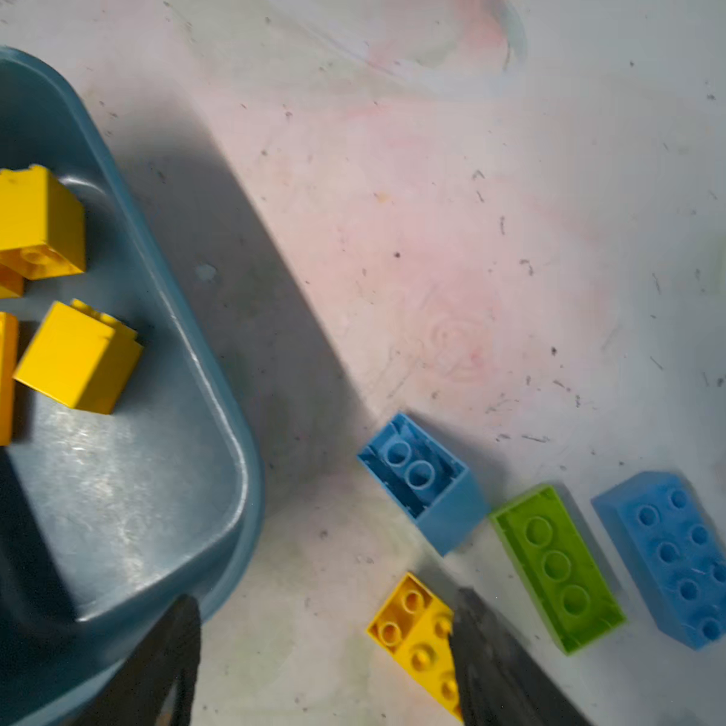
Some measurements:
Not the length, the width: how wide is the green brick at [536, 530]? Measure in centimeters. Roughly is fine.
I'd say 3 cm.
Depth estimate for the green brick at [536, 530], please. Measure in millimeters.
Somewhere near 189 mm.
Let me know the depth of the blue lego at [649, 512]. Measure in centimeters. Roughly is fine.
18 cm or so.
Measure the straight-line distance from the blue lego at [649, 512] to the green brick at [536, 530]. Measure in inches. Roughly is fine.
Somewhere around 2 in.
